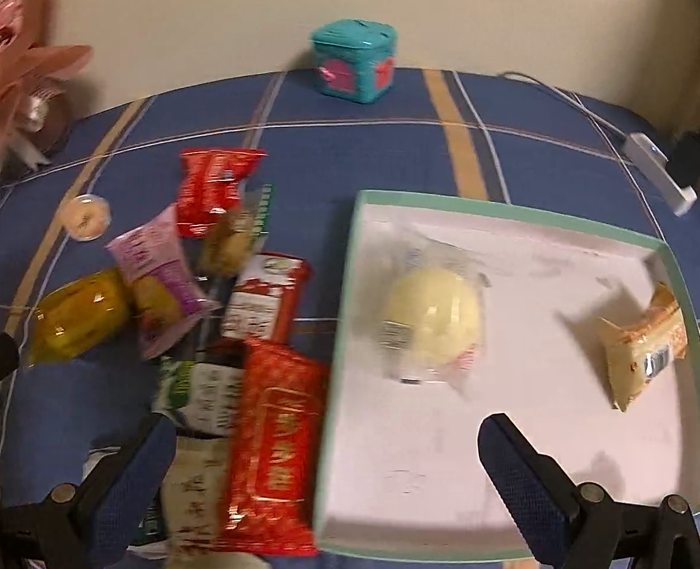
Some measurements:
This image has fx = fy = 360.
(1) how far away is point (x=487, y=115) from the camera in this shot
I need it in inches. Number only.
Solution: 14.3
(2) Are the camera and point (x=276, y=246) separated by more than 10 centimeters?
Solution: yep
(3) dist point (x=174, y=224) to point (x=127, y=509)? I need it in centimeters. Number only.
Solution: 22.0
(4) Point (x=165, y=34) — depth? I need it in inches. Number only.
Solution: 14.4
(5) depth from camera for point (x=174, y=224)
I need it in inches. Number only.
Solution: 9.5
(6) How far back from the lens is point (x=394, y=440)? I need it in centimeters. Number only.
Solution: 19.0
